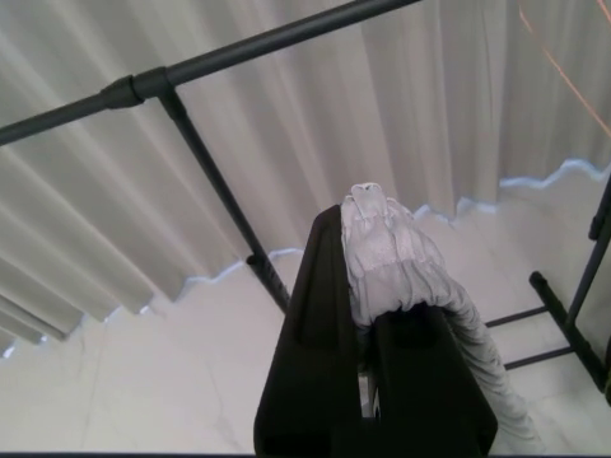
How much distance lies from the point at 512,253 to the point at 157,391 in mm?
1378

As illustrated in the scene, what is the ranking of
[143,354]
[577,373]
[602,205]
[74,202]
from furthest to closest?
[143,354] → [74,202] → [577,373] → [602,205]

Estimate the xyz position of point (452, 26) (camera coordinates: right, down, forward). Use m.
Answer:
(0.408, -0.562, 1.124)

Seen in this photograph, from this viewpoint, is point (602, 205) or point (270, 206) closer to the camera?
point (602, 205)

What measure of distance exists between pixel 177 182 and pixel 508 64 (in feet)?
3.646

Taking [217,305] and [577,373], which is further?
[217,305]

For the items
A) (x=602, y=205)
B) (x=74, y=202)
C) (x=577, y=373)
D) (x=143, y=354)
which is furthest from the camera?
(x=143, y=354)

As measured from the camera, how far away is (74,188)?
1.357 meters

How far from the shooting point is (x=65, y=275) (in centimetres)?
160.1

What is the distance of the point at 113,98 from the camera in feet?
1.764

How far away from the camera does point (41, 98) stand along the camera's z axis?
1.141 m

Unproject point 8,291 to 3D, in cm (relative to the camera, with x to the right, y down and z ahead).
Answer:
(-114.5, 24.4, 159.4)

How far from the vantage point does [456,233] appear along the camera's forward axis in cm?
156.9

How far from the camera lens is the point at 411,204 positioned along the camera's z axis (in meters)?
1.590

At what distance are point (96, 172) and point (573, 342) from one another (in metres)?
1.564

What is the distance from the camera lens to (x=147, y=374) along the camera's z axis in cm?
156.2

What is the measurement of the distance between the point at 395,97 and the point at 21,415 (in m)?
1.825

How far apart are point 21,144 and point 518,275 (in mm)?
1624

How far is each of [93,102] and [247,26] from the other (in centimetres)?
66.1

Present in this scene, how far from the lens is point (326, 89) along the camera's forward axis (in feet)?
4.044

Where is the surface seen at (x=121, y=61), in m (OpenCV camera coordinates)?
(-0.482, -0.441, 1.086)

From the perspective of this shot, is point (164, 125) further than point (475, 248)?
No

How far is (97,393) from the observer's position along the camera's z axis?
157.2cm
